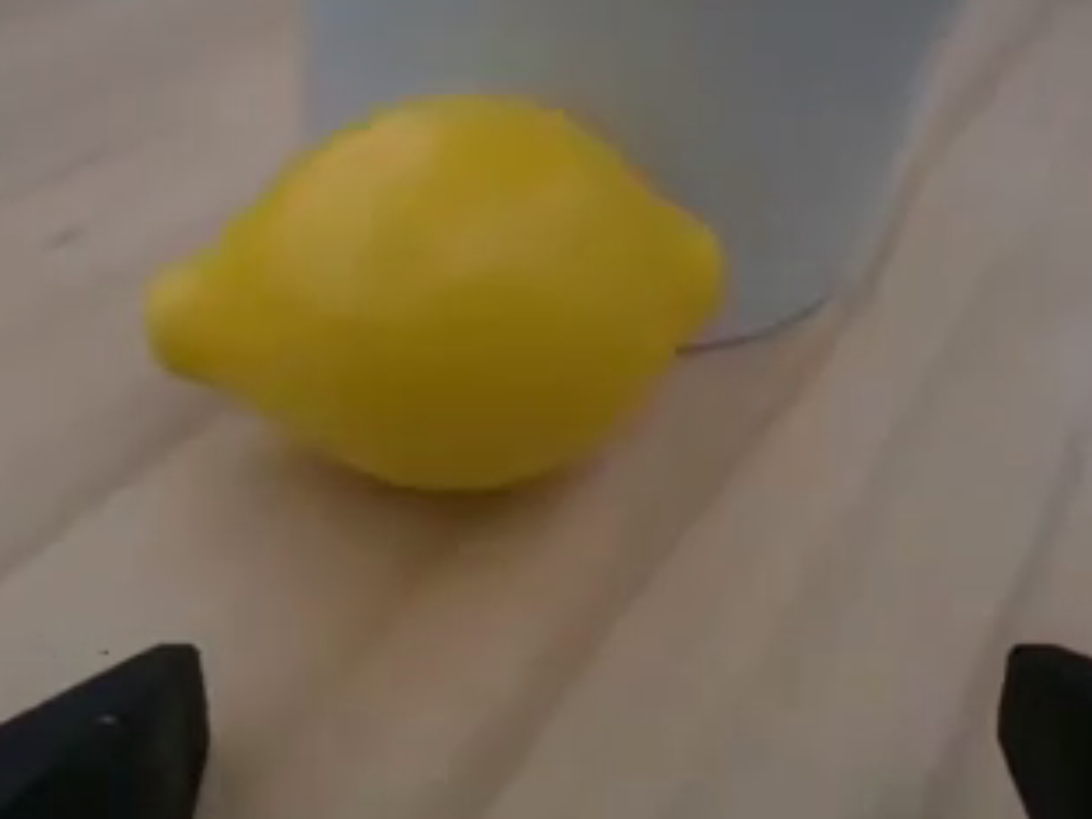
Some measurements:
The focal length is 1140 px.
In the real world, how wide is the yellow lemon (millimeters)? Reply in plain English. 45mm or so.
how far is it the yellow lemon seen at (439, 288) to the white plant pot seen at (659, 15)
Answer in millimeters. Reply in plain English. About 44mm apart.
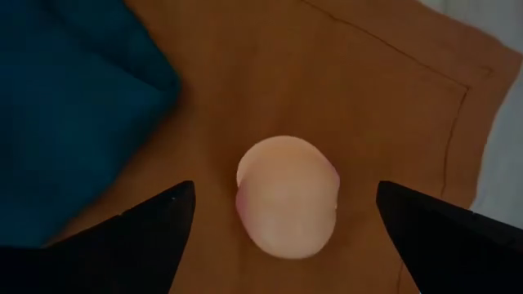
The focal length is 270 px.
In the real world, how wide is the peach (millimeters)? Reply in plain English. 48mm or so.
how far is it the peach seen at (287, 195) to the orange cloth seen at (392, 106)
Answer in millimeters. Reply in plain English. About 87mm apart.
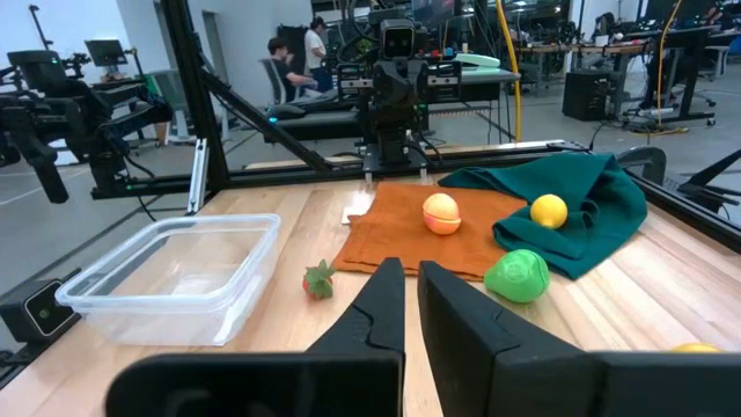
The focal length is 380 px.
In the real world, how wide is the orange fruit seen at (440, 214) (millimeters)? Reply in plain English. 47mm or so.
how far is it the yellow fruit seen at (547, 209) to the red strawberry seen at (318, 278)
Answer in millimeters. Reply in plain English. About 303mm apart.
